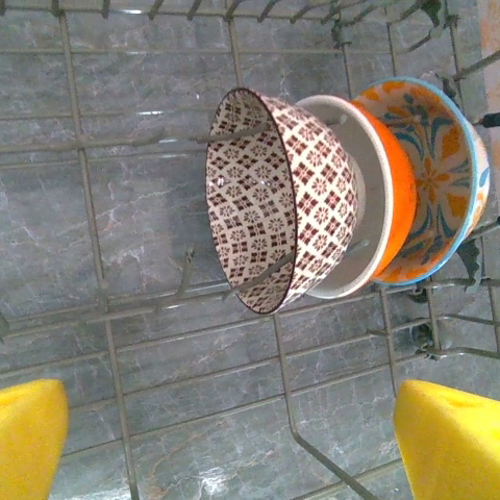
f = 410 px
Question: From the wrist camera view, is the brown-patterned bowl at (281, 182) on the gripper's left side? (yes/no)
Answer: No.

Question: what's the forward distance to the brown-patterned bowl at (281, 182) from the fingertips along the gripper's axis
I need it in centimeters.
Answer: It's 18.7 centimeters.

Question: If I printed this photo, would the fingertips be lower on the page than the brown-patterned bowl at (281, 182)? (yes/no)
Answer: Yes.

